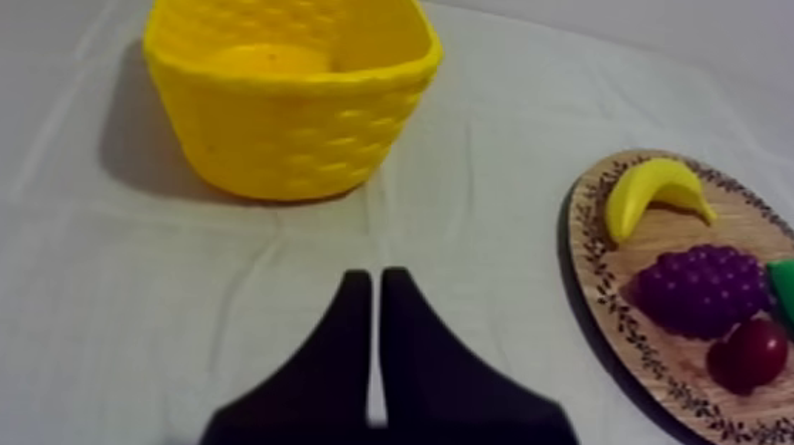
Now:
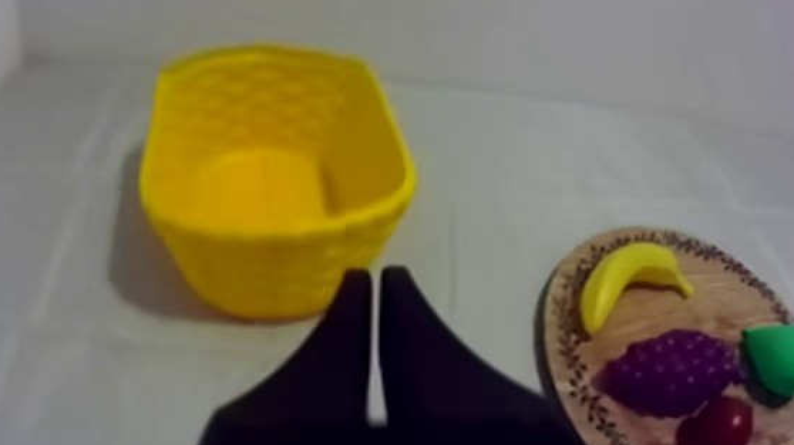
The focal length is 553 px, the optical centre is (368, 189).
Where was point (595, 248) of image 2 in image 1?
[618, 164]
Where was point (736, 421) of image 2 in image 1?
[771, 344]
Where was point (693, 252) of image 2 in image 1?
[715, 182]
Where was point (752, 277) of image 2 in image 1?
[773, 214]
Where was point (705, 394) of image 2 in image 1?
[737, 315]
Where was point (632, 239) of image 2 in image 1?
[655, 159]
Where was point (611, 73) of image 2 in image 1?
[628, 10]
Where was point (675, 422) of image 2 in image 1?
[705, 346]
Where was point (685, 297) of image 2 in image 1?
[708, 224]
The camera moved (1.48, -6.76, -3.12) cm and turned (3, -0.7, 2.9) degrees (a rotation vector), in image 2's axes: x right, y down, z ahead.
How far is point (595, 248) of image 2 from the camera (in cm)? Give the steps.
Same point in image 1: (618, 164)
Lens distortion: too large to triangulate
Depth by eye: about 50.3 cm
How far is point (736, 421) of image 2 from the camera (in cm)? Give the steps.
Same point in image 1: (771, 344)
Lens distortion: too large to triangulate
Depth by eye: about 31.9 cm
